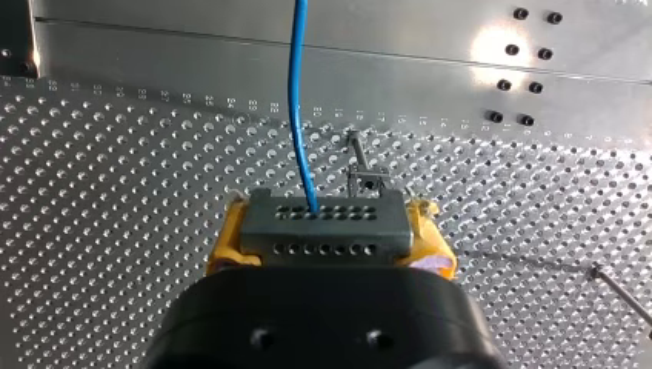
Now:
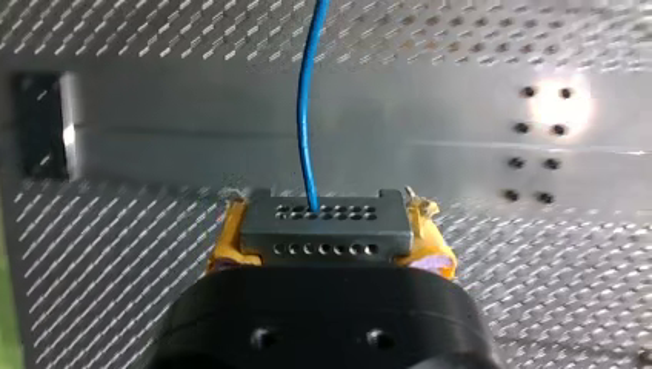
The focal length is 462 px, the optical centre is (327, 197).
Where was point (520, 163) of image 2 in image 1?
[506, 85]
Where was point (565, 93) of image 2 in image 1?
[554, 17]
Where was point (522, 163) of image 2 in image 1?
[508, 86]
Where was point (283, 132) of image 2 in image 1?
[275, 39]
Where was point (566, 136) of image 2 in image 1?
[551, 60]
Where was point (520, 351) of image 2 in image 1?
[487, 266]
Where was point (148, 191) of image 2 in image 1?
[126, 94]
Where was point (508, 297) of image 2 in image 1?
[482, 215]
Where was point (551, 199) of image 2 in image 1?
[531, 122]
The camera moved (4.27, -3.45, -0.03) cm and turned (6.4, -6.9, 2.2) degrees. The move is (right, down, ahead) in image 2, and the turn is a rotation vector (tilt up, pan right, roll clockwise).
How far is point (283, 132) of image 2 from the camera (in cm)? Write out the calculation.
Match in image 1: (275, 39)
Lens distortion: small
With the camera's turn undone = (275, 39) rotated by (-6.4, 6.9, -2.2) degrees = (327, 97)
Parallax in x = 327 - 283 = 44 px
Pixels from centre = 327 - 327 = 0 px
Depth = (focal length * move right - pixels from centre * move ahead) / parallax = (462 * 4.27 - 0 * (-0.03)) / 44 = (1972.74 - 0) / 44 = 1972.74 / 44 = 44.8 cm
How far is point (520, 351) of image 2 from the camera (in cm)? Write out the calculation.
Match in image 1: (487, 266)
Lens distortion: small
With the camera's turn undone = (487, 266) rotated by (-6.4, 6.9, -2.2) degrees = (561, 317)
Parallax in x = 561 - 520 = 41 px
Pixels from centre = 561 - 327 = 234 px
Depth = (focal length * move right - pixels from centre * move ahead) / parallax = (462 * 4.27 - 234 * (-0.03)) / 41 = (1972.74 - (-7.02)) / 41 = 1979.76 / 41 = 48.3 cm
